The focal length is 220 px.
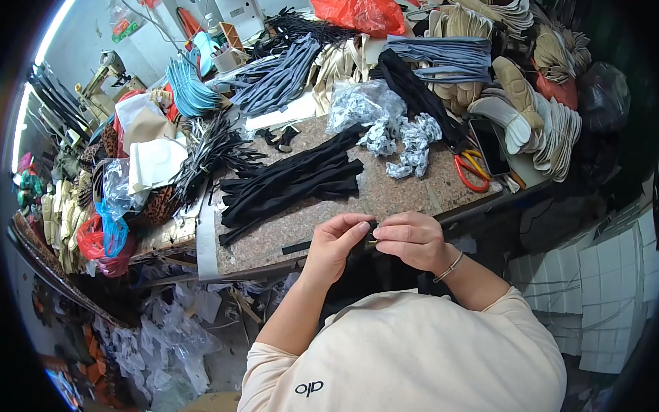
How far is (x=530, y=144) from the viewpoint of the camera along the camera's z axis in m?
0.363

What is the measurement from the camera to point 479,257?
0.999m

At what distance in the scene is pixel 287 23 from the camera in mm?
612

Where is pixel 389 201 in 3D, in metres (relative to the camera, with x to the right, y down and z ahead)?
(0.123, -0.008, 0.437)

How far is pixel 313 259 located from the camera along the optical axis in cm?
28.5

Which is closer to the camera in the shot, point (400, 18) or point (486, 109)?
point (486, 109)

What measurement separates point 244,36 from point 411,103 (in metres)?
0.766

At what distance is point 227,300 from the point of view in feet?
3.694

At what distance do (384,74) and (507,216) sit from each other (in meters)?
1.057

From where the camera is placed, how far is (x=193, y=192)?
1.677 feet

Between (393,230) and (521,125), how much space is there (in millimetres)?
461

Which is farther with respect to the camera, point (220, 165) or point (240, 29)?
point (240, 29)

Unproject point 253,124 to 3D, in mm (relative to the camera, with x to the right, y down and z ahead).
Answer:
(-227, -242, 592)

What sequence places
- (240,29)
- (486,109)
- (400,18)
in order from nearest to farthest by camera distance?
(486,109)
(400,18)
(240,29)

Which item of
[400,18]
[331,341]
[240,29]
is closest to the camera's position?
[331,341]

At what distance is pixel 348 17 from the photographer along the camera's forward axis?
0.485 m

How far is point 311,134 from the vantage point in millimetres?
528

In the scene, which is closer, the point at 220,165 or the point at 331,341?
the point at 331,341

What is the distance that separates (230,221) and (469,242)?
3.650 feet

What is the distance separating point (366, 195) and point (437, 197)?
0.154 meters

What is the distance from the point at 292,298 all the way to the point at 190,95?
70.8 cm

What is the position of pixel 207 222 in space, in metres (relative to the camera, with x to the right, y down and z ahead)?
(-0.311, 0.045, 0.497)

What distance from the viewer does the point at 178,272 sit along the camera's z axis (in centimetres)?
112.7
